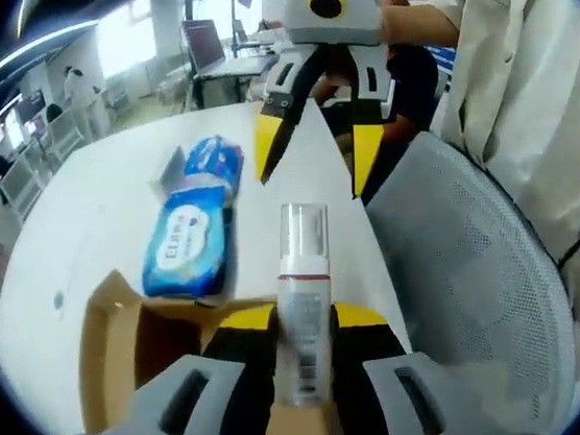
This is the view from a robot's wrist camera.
Query: Length of the straight line joining the spot at column 476, row 312 and the spot at column 483, row 261? Answer in inches.
Result: 2.5 inches
Query: Do you think the spot at column 162, row 227 or the spot at column 197, row 348 is closer to the camera?
Result: the spot at column 197, row 348
Query: Who's farther from the camera here, the spot at column 329, row 366 or the spot at column 483, row 261?
Result: the spot at column 483, row 261
Query: Along the viewing direction, how far away is the spot at column 475, row 274? Answer in inches.
Result: 7.1 inches
Query: distance camera the spot at column 476, row 312
Answer in inches.
Result: 6.7 inches
Query: Determine the distance from the spot at column 300, row 221 to the spot at column 329, row 366. Answer in inches.
Result: 3.1 inches
Query: distance from camera to the spot at column 300, row 221? Answer in inches.
Result: 4.8 inches
